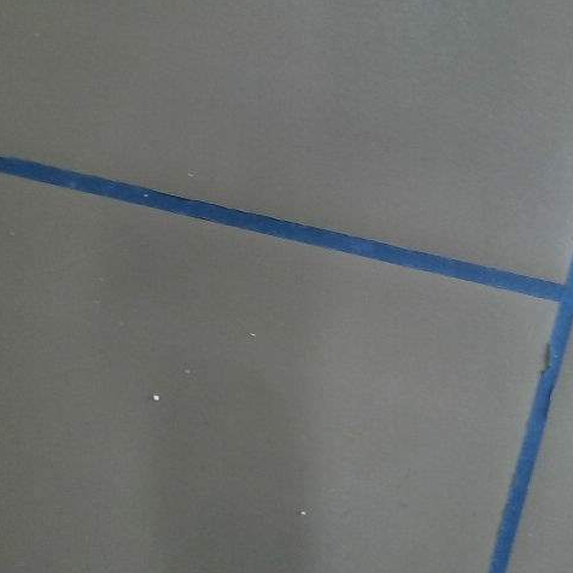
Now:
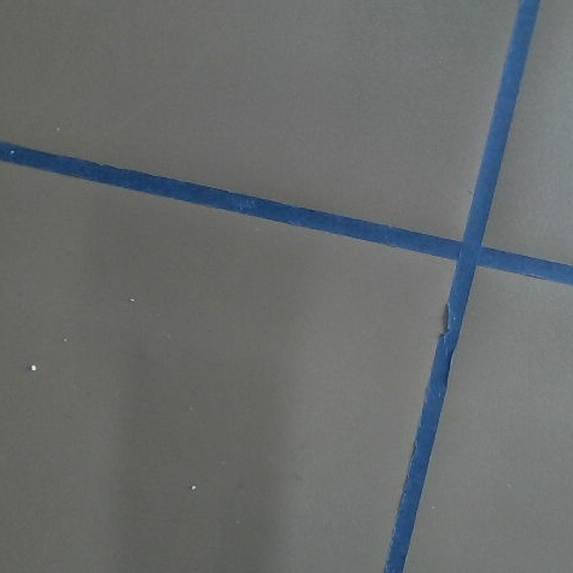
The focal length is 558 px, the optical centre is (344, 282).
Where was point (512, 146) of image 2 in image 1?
out of view
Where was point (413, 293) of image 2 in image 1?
[517, 332]
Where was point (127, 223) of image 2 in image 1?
[250, 262]
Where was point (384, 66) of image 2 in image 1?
[495, 122]
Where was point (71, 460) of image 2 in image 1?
[190, 484]
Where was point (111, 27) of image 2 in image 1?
[242, 80]
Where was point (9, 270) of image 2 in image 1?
[137, 305]
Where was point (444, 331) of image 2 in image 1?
[545, 367]
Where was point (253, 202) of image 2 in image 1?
[370, 244]
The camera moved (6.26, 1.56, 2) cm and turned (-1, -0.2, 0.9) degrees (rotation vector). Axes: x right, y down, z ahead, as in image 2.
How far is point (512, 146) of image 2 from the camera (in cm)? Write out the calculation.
Same point in image 1: out of view, so can't triangulate
Estimated depth ≈ 28.9 cm
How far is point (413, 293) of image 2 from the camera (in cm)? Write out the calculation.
Same point in image 1: (517, 332)
Lens distortion: small
With the camera's turn undone = (517, 332) rotated by (1, 0.2, -0.9) degrees = (520, 320)
Disparity in x = 520 - 413 = 107 px
Pixels from centre = 520 - 344 = 176 px
Depth = (focal length · move right - pixels from centre · move ahead) / disparity = (558 · 6.26 - 176 · 2) / 107 = (3493.08 - 352) / 107 = 3141.08 / 107 = 29.4 cm
